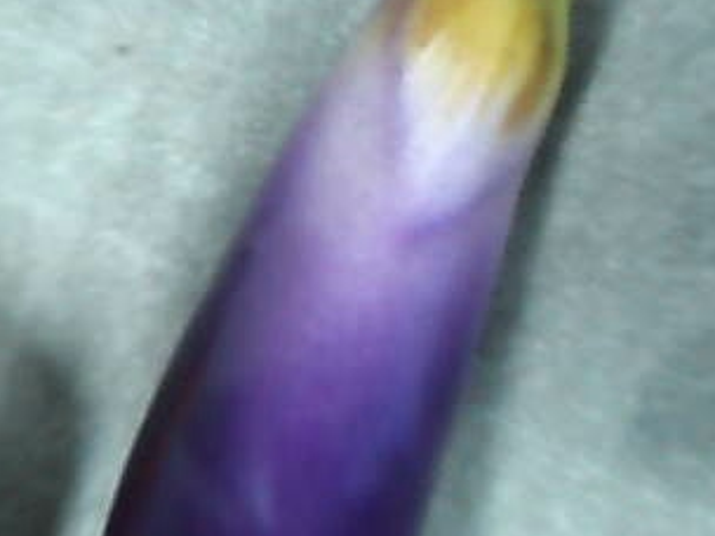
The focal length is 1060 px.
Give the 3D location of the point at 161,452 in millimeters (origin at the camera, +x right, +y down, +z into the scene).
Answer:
(-21, 19, 109)

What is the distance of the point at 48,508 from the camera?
0.155 metres

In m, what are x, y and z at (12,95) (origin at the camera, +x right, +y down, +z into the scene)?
(-0.050, -0.025, 0.151)

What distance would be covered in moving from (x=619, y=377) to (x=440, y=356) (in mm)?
41

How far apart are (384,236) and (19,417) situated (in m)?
0.072

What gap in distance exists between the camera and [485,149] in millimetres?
117

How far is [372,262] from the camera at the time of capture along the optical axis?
11.2 cm

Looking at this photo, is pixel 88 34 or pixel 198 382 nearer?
pixel 198 382

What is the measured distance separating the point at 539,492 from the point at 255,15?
77mm

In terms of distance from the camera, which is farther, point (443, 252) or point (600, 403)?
point (600, 403)

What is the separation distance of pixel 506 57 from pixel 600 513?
0.067 metres

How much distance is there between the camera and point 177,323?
15.2 centimetres

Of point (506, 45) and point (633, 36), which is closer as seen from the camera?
point (506, 45)

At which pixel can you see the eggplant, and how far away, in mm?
(292, 466), 105 mm

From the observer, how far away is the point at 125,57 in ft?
0.491

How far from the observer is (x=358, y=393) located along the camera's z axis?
10.9cm

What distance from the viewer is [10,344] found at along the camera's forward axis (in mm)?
154

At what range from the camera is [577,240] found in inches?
5.77
